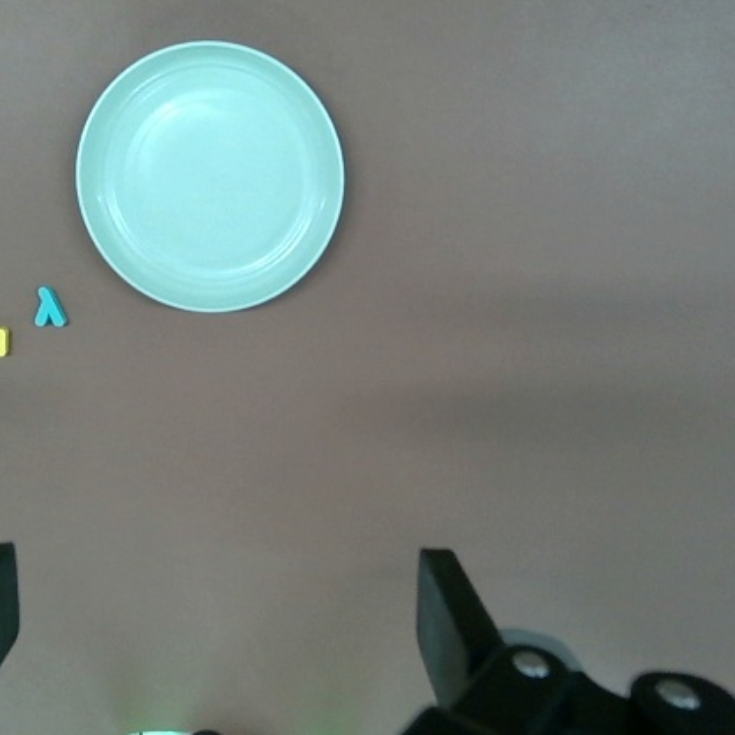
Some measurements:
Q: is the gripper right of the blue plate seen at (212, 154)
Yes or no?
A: yes
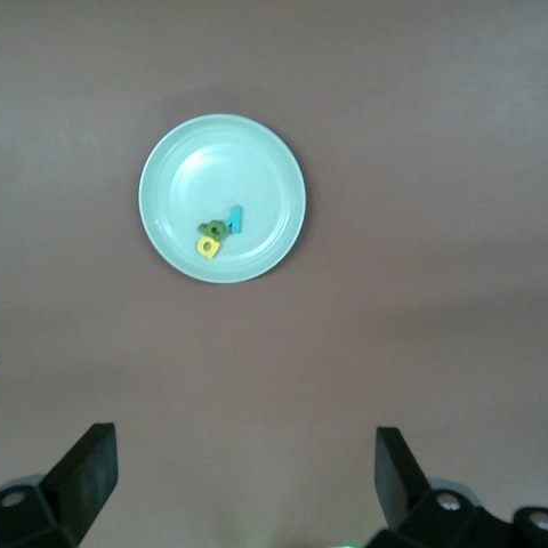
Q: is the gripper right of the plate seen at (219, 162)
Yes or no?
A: yes
